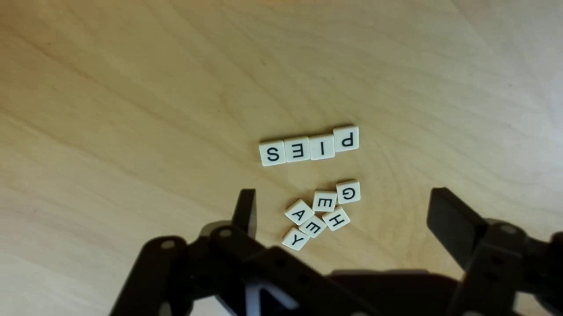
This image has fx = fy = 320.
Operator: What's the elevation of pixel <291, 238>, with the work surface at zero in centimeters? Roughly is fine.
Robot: Around 0 cm
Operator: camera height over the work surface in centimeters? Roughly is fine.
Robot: Around 22 cm
